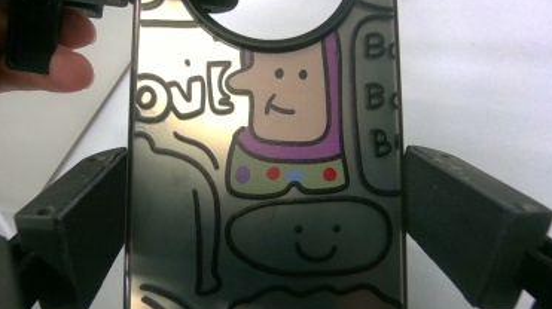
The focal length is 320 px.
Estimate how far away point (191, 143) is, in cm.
8.8
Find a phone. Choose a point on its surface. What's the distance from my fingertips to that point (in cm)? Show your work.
Where the fingertips would meet: at (267, 189), depth ≈ 11.2 cm
Phone: at (265, 241), depth ≈ 8.5 cm
Ahead = object depth − fingertip depth = 8.5 − 11.2 = -2.7 cm
Right of the fingertips ≈ -0.3 cm
Down from the fingertips ≈ 1.2 cm
Distance = √(ahead² + right² + down²) = √((-2.7)² + (-0.3)² + 1.2²) = 3.0 cm
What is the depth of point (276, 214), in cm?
8.6
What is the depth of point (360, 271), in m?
0.085
